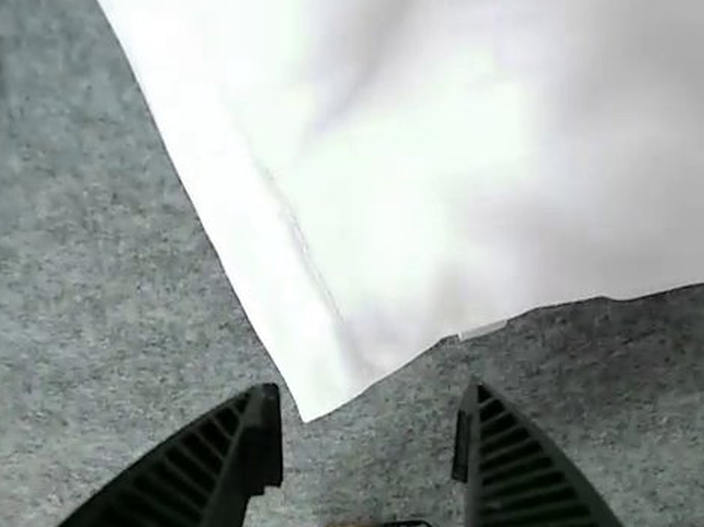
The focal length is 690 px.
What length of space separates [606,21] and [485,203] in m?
0.048

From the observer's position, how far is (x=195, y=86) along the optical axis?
0.507 ft

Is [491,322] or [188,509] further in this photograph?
[491,322]

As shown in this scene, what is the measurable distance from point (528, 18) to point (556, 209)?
5.1 cm

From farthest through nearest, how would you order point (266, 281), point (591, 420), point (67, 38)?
point (591, 420) > point (266, 281) > point (67, 38)

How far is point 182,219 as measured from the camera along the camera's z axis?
0.175m

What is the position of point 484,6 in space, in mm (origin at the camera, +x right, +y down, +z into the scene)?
(28, -54, 151)

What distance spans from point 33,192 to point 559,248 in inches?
5.39

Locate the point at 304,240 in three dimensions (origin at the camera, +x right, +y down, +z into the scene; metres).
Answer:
(-0.013, -0.006, 0.181)

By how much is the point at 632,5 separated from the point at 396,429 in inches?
5.55

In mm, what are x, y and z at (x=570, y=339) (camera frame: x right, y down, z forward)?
(65, 23, 210)

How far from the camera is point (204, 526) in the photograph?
0.092m

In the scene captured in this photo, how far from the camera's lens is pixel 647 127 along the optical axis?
6.72 inches

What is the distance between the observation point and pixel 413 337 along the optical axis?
0.200 meters

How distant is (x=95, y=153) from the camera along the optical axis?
0.533ft

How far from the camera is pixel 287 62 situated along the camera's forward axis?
154 millimetres

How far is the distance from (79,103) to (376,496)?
16.8 cm

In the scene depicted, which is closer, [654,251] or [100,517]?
[100,517]

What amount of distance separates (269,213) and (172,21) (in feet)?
0.168

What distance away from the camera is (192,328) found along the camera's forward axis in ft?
0.645

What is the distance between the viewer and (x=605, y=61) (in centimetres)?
16.0

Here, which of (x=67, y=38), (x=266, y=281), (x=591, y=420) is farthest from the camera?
(x=591, y=420)

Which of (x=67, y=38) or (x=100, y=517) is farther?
(x=67, y=38)
